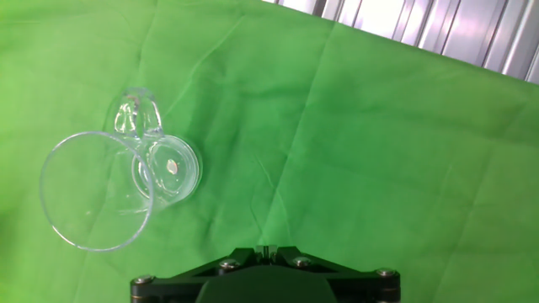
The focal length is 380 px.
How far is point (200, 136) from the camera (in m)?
0.40
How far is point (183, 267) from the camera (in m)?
0.42
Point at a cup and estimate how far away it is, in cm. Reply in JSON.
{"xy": [122, 172], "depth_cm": 41.7}
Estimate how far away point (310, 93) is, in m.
0.38
